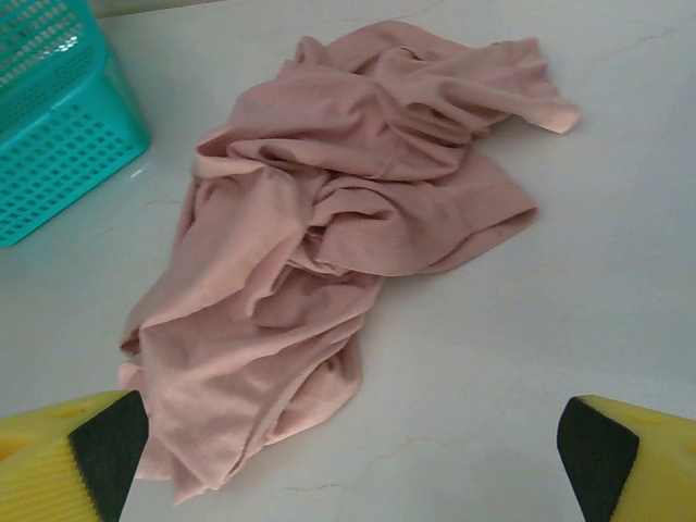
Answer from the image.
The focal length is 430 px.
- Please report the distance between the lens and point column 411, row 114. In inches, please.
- 11.1 inches
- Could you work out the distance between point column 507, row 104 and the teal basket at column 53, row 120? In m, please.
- 0.359 meters
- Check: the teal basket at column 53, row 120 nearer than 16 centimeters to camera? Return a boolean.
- false
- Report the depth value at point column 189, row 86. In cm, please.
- 47.0 centimeters
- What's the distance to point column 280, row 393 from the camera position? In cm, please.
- 24.8 centimeters
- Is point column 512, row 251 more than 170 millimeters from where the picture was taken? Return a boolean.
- true
